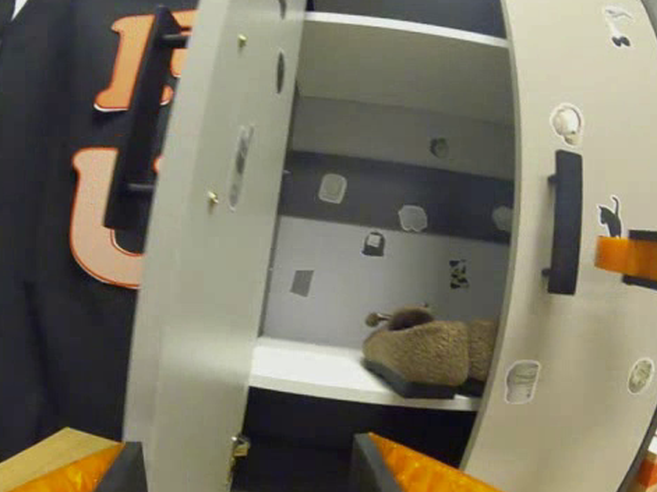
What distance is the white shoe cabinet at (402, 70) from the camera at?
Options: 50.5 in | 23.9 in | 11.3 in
23.9 in
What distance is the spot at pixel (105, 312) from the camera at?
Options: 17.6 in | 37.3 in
37.3 in
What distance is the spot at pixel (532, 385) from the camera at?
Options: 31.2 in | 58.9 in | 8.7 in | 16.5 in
16.5 in
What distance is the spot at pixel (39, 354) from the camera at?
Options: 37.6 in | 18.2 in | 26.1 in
37.6 in
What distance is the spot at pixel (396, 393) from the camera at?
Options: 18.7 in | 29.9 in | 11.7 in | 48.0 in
18.7 in
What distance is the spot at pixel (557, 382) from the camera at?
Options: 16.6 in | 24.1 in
16.6 in
